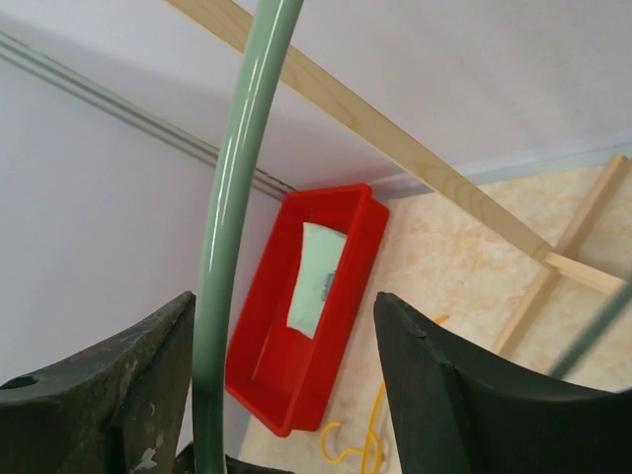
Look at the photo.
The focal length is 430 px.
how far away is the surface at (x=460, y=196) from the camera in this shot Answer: about 39.5 centimeters
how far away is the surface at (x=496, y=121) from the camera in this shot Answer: about 55.9 centimeters
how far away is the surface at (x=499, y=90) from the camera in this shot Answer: about 50.5 centimeters
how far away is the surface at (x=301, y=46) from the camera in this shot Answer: about 53.5 centimeters
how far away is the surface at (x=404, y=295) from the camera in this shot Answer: about 67.6 centimeters
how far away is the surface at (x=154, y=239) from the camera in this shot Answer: about 83.3 centimeters
